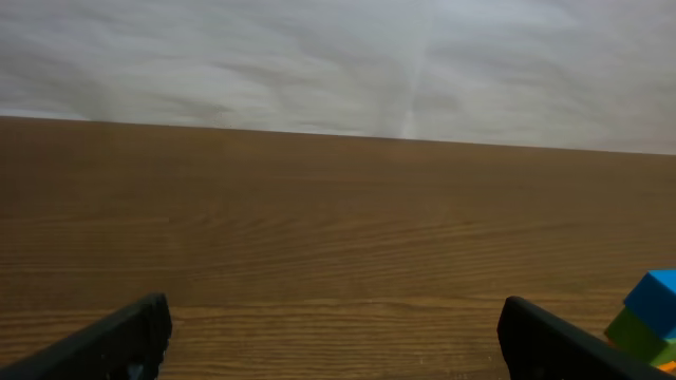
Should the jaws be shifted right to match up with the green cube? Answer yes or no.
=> Yes
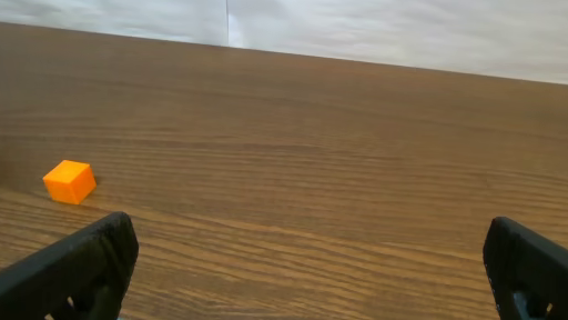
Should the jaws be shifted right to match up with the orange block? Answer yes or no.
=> No
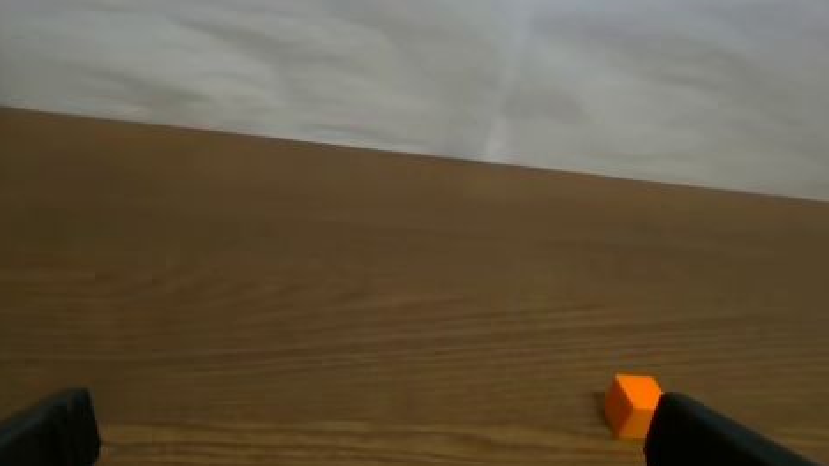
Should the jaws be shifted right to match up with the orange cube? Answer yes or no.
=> Yes
